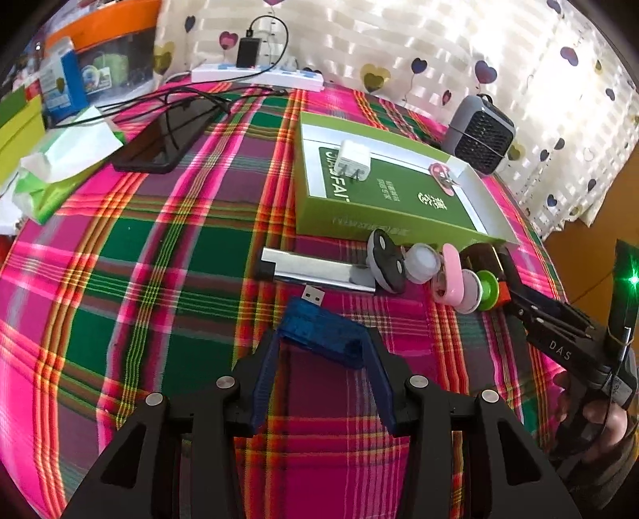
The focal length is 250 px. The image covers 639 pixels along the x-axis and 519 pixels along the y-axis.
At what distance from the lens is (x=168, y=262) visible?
0.443 feet

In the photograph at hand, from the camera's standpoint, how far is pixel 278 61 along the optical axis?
1.042ft

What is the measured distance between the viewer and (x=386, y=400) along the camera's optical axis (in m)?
0.072

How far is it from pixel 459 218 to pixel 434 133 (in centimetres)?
30.6

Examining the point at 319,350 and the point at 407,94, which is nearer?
the point at 319,350

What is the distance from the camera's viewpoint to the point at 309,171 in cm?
21.3

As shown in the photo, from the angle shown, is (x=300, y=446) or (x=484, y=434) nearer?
(x=484, y=434)

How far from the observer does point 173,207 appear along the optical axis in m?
0.158

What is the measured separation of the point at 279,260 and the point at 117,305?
0.352ft

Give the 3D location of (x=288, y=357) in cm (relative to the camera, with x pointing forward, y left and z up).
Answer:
(12.5, 1.6, -4.6)

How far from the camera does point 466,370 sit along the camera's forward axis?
5.78 inches

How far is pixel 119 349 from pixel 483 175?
0.511 metres

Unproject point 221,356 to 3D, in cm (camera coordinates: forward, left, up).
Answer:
(11.6, 5.1, -4.5)

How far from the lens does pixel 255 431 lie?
0.064 metres

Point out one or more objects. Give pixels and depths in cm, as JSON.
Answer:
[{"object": "shallow green cardboard box", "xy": [383, 215], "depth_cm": 15.8}, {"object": "pink-and-green plaid tablecloth", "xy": [159, 255], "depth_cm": 13.5}]

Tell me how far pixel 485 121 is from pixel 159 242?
0.432m

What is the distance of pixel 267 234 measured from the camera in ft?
0.538

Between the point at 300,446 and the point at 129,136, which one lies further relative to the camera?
the point at 129,136
